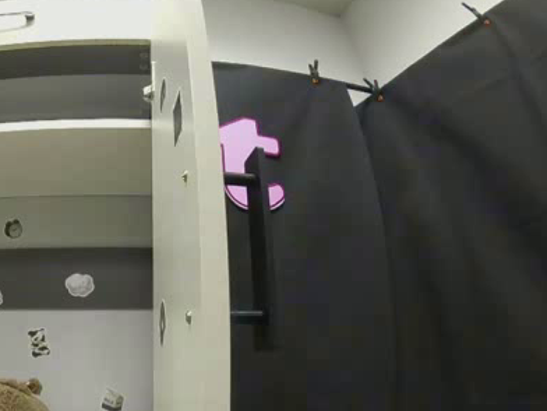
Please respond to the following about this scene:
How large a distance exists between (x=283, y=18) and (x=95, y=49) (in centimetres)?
186.2

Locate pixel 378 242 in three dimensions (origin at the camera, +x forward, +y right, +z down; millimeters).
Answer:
(1093, 263, 90)

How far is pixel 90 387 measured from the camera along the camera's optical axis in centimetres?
63.6

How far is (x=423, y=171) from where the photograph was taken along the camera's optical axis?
1.096 m

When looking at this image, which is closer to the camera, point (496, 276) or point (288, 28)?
point (496, 276)

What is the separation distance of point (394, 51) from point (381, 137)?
37.96 inches

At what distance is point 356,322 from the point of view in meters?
0.978

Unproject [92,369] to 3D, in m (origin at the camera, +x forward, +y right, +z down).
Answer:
(0.651, -0.297, 0.308)

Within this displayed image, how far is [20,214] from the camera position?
716 millimetres

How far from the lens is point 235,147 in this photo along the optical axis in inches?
41.94

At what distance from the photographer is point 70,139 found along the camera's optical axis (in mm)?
548

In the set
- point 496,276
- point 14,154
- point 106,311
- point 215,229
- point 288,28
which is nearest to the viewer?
point 215,229

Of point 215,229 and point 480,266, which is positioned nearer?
point 215,229

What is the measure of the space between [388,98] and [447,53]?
25.6cm

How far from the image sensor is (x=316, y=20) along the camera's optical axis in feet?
7.509

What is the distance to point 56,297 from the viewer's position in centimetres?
67.9

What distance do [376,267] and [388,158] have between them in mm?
349
